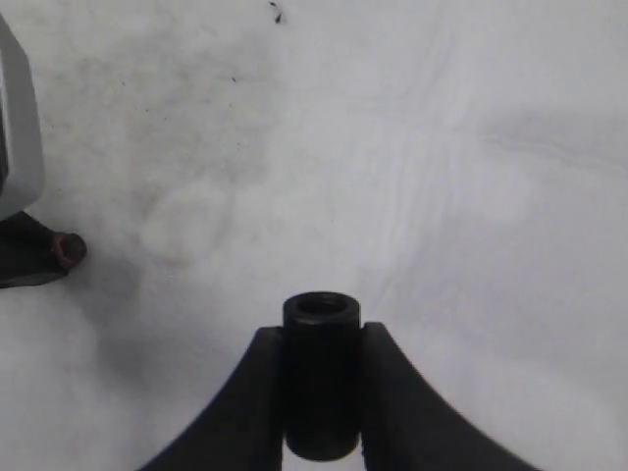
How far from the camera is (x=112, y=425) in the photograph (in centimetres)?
25.6

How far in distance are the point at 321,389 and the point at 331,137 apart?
185 mm

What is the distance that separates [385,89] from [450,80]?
0.037 m

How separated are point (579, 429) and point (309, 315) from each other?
21.3 cm

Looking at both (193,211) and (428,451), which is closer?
(428,451)

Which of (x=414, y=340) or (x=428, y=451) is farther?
(x=414, y=340)

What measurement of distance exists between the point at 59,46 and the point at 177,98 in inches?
2.98

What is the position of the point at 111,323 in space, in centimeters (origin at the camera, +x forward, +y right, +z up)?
(26.4, -11.2, -5.9)

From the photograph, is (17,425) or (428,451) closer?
(428,451)

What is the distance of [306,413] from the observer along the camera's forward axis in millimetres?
106

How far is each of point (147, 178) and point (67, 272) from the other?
6.6cm

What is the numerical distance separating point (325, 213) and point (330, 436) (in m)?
0.167

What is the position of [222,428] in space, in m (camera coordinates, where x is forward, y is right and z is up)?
(0.076, -0.015, -0.033)

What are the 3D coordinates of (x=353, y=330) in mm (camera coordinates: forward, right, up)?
(105, 8, -25)

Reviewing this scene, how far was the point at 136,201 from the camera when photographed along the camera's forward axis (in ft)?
0.892

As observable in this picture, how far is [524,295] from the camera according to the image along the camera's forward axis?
255 mm

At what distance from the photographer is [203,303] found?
0.865 feet

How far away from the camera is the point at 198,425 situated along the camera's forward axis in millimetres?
77

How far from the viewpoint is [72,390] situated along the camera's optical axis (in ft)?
0.851

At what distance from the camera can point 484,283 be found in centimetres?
25.8

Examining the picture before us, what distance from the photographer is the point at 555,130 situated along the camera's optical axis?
0.865ft
